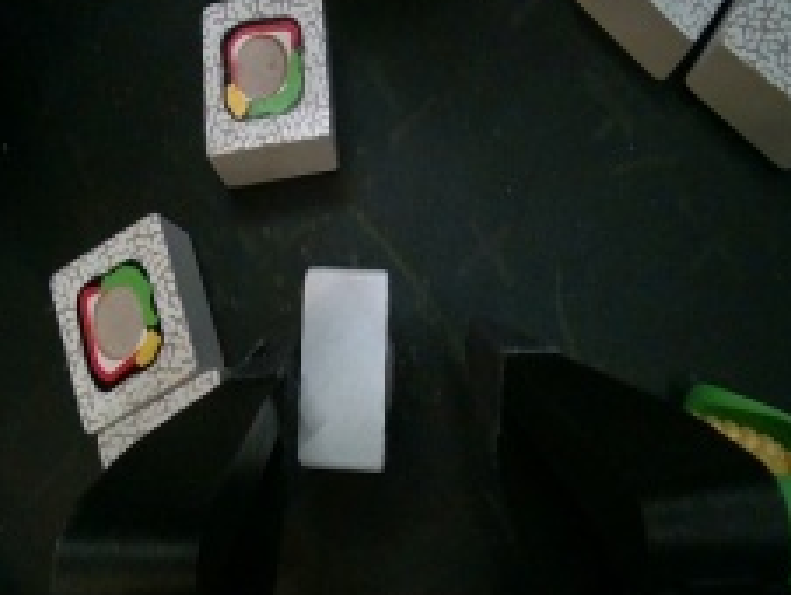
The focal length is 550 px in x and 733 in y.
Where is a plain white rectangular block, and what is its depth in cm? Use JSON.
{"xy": [348, 369], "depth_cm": 13.3}
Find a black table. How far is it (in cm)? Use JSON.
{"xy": [502, 187], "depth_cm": 17.2}
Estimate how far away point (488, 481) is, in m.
0.160
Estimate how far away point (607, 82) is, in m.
0.173
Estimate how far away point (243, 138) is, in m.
0.160
